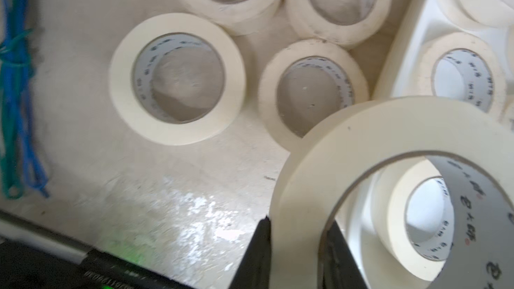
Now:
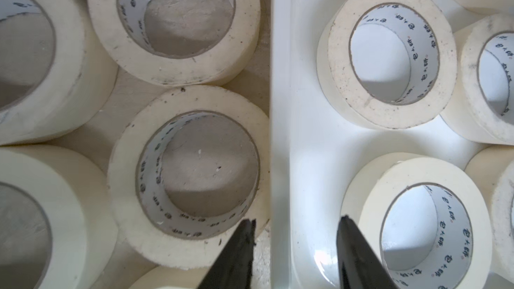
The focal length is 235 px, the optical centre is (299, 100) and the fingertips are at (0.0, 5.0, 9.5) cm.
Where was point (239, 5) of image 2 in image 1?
[376, 7]
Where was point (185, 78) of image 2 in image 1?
[328, 35]
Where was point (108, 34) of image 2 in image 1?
out of view
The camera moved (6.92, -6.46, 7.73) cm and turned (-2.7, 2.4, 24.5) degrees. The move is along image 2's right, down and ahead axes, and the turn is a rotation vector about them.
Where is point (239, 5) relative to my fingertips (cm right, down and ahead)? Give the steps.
In image 1: (376, 7)
Lens distortion: small
Corrected for the turn = (376, 7) rotated by (2.7, -2.4, -24.5) degrees = (319, -27)
Shift in x = 319 - 239 = 80 px
Pixels from centre = 319 - 299 = 20 px
Depth = (focal length * move right - pixels from centre * move ahead) / shift = (235 * 6.92 - 20 * 7.73) / 80 = (1626.2 - 154.6) / 80 = 1471.6 / 80 = 18.4 cm
Right of the camera ≈ -4.7 cm
Down from the camera ≈ -7.0 cm
Offset = (right, down, depth) - fingertips = (-4.7, -7.0, 18.4) - (0.0, 5.0, 9.5) = (-4.7, -12.0, 8.9) cm
If I closed now, would that point be between the fingertips? no
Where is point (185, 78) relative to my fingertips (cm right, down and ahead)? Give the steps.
In image 1: (328, 35)
Lens distortion: small
Corrected for the turn = (328, 35) rotated by (2.7, -2.4, -24.5) degrees = (286, 19)
Shift in x = 286 - 185 = 101 px
Pixels from centre = 286 - 299 = -13 px
Depth = (focal length * move right - pixels from centre * move ahead) / shift = (235 * 6.92 - (-13) * 7.73) / 101 = (1626.2 - (-100.49)) / 101 = 1726.69 / 101 = 17.1 cm
Right of the camera = (x - centre x) * depth / focal length = (185 - 299) * 17.1 / 235 = -8.3 cm
Down from the camera = (y - centre y) * depth / focal length = (78 - 100) * 17.1 / 235 = -1.6 cm
Offset = (right, down, depth) - fingertips = (-8.3, -1.6, 17.1) - (0.0, 5.0, 9.5) = (-8.3, -6.6, 7.6) cm
If I closed now, would that point be between the fingertips? no
